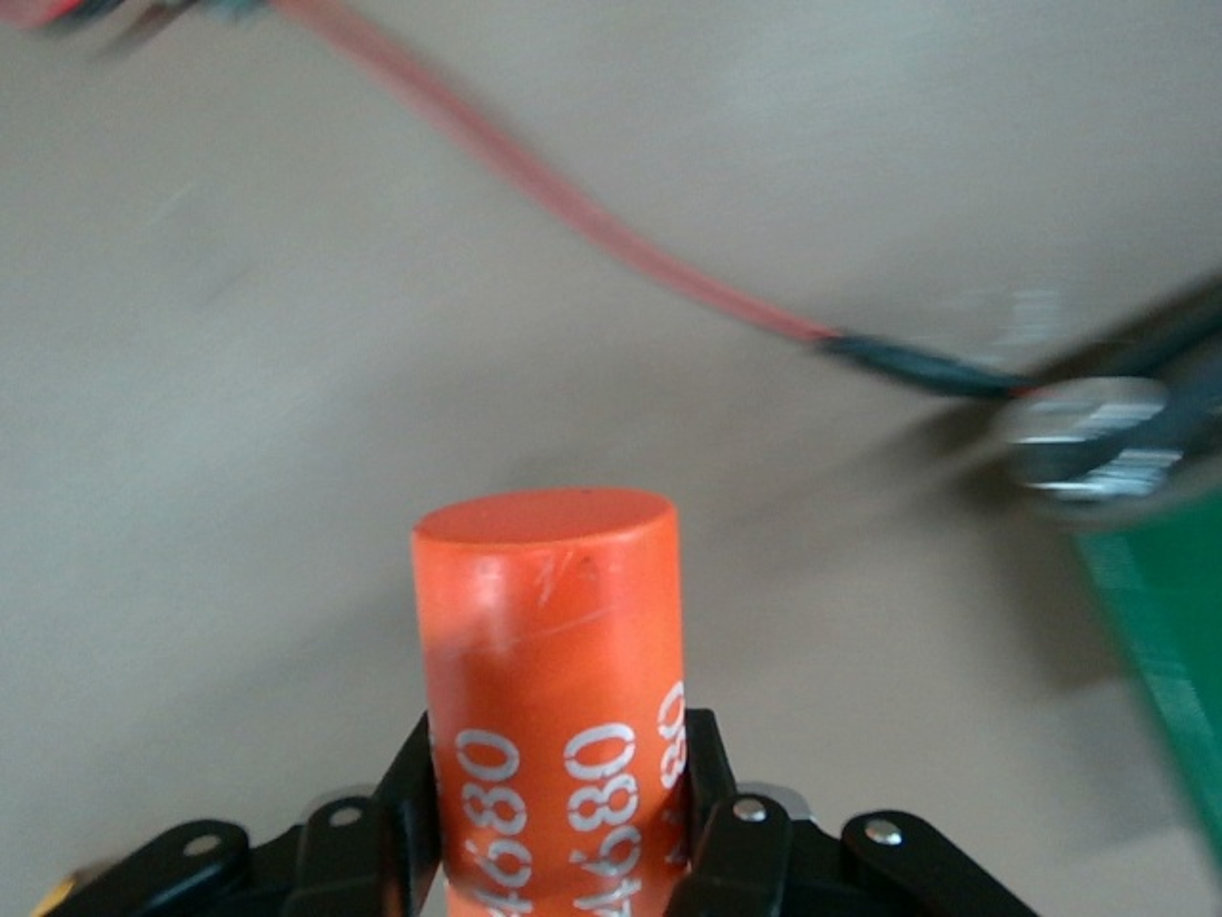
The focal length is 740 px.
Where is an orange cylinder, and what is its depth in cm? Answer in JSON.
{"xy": [545, 587], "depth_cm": 10.8}
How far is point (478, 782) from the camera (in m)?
0.116
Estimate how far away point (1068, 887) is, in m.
0.284
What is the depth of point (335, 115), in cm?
21.9
